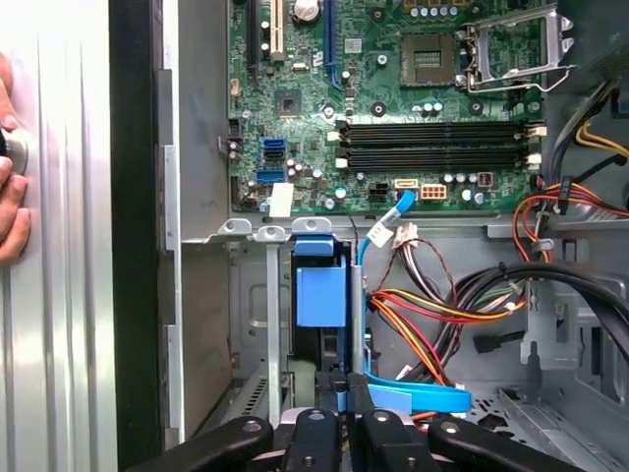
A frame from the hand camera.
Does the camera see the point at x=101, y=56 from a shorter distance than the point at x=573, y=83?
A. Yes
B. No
B
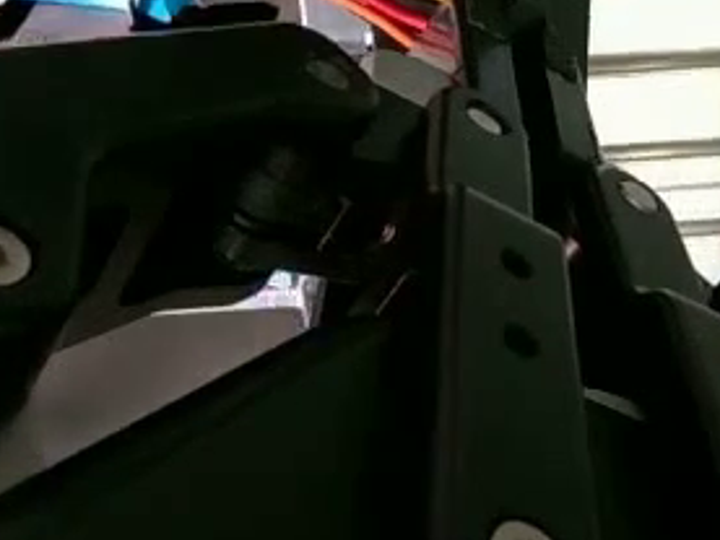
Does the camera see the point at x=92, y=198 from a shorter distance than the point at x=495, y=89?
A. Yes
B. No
A
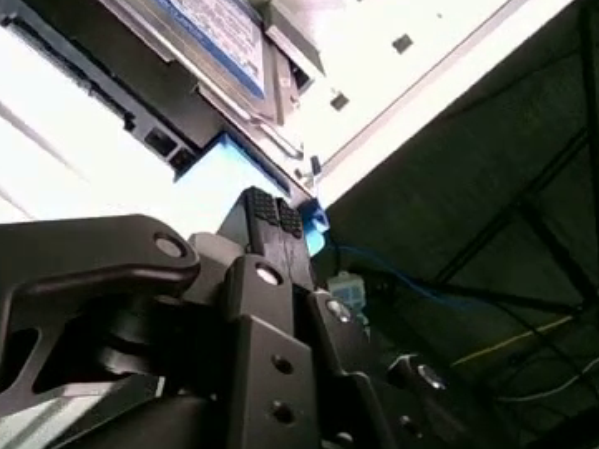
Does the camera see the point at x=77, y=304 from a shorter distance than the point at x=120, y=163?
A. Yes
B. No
A
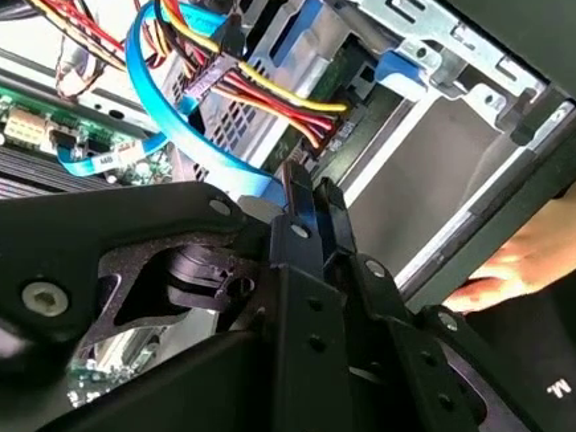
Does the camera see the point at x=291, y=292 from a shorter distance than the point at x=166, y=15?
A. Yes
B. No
A
